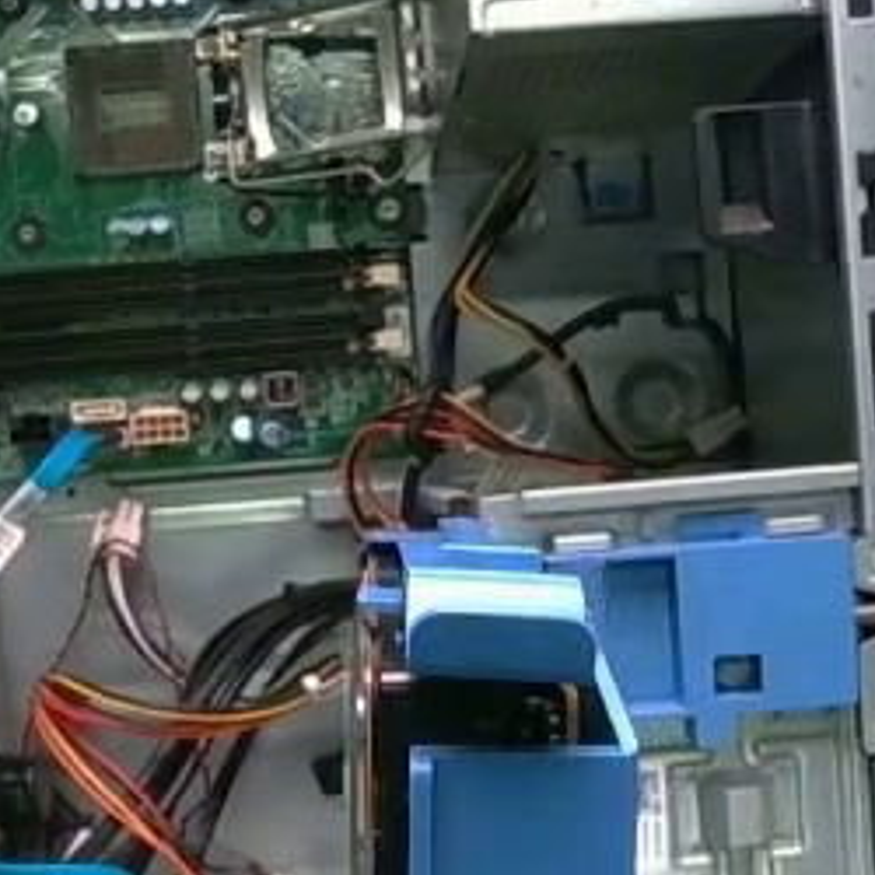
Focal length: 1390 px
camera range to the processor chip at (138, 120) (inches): 18
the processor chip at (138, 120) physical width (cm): 4
